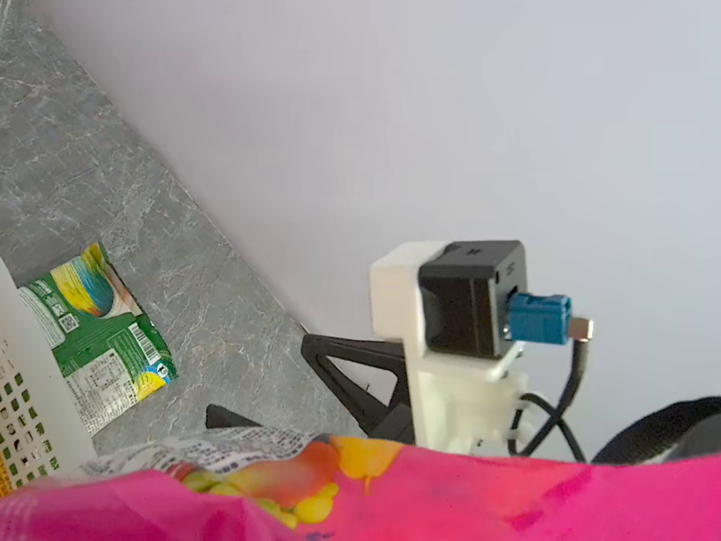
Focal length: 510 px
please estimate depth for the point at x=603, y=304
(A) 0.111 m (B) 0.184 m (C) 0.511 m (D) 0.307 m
C
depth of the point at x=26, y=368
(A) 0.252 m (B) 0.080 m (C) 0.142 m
A
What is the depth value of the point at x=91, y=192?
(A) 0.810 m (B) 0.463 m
B
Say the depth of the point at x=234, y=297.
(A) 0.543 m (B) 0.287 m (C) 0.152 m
A
